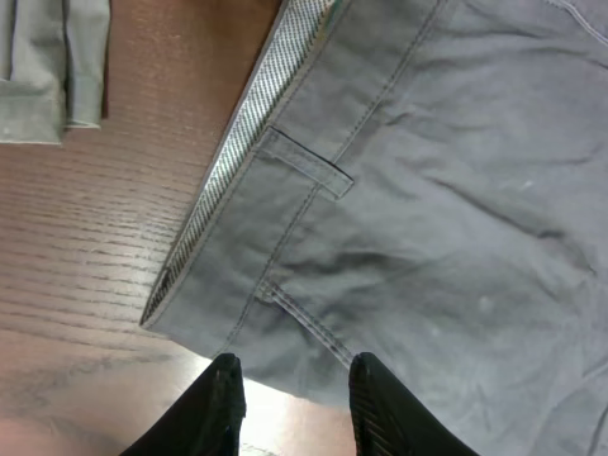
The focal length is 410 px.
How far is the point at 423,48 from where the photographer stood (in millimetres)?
199

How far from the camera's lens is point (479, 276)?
0.234 metres

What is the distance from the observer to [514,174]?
0.738 feet

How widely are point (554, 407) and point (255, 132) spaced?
0.255m

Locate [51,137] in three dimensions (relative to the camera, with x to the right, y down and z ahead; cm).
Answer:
(-9.9, -3.6, 15.9)

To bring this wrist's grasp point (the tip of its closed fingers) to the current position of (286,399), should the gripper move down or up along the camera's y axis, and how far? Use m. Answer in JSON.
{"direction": "down", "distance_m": 0.067}

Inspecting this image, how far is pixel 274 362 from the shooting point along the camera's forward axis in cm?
20.9

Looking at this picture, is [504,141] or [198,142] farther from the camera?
[504,141]

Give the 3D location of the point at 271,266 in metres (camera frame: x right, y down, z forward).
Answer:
(-0.016, 0.019, 0.205)

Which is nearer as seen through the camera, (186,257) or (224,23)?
(224,23)

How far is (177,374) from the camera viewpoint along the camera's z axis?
22.6 cm

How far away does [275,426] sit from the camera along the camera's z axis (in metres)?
0.246

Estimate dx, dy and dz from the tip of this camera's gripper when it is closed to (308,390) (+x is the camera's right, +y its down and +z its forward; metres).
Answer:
(0.005, 0.052, 0.120)

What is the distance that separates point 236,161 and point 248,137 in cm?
1.3

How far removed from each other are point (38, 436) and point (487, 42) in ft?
1.033

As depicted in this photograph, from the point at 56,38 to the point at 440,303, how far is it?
22.1 cm

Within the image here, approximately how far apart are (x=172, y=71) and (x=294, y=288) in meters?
0.117

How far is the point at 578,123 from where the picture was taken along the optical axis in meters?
0.224

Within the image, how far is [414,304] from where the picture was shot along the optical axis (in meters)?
0.226

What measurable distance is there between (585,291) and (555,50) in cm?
14.5

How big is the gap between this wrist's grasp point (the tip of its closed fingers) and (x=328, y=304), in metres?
0.119

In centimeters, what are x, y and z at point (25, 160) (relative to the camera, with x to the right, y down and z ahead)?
(-12.6, -3.1, 18.2)

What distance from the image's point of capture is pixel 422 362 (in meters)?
0.228

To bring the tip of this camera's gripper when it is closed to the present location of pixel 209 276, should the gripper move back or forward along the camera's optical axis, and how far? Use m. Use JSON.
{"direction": "forward", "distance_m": 0.099}

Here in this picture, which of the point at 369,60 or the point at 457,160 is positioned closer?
the point at 369,60
